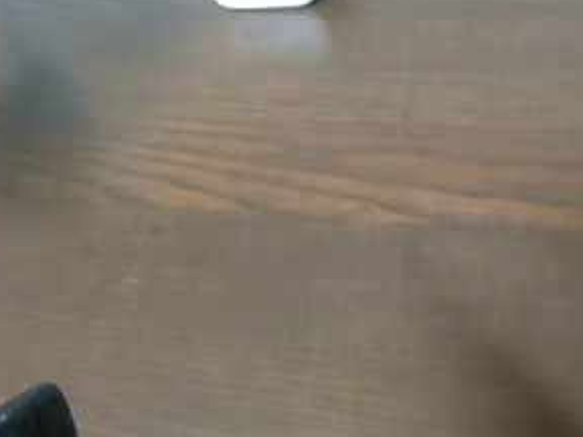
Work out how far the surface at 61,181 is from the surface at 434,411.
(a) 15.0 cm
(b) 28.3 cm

(b) 28.3 cm

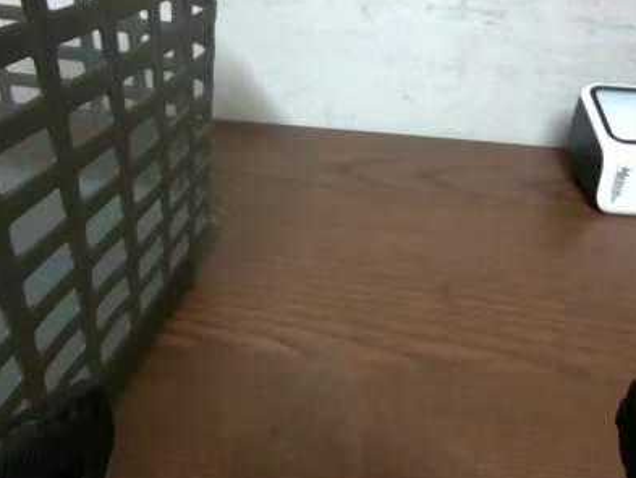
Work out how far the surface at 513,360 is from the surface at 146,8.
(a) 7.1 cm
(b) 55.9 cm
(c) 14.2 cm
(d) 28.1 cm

(d) 28.1 cm

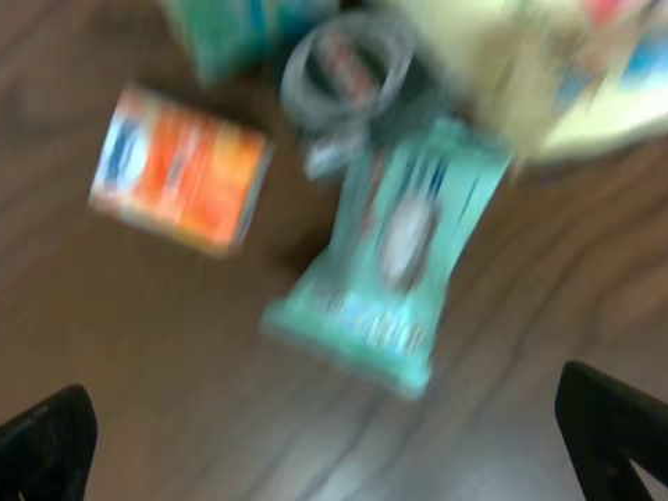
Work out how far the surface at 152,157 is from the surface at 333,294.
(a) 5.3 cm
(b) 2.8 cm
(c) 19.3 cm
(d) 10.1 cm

(d) 10.1 cm

